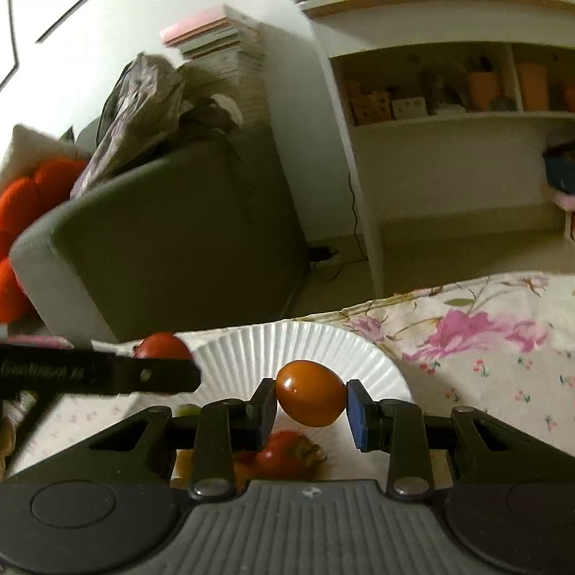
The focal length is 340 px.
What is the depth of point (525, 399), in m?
0.199
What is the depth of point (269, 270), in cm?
82.1
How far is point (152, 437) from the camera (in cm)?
7.2
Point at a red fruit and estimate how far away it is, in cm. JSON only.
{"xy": [284, 455], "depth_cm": 17.6}
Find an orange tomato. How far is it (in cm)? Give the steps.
Pixel: (311, 393)
Edge pixels: (302, 425), (317, 363)
Size in the image = √((317 − 302)² + (425 − 363)²) = 64 px
True size ≈ 2.7 cm
Depth = focal length × true size / size in the image = 340 × 2.7 / 64 = 14.3 cm
